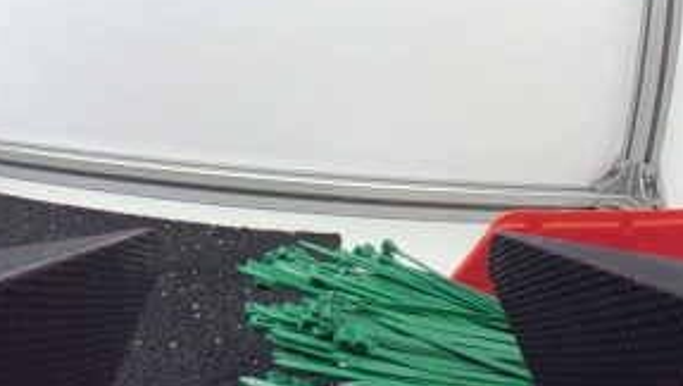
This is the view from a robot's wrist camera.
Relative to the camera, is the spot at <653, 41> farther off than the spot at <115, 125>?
No
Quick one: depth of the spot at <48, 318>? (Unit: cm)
6.7 centimeters
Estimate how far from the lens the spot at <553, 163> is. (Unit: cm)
64.4 centimeters
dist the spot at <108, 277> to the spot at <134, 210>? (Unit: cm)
52.2 centimeters
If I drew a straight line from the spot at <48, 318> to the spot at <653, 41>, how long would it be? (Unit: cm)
66.2 centimeters
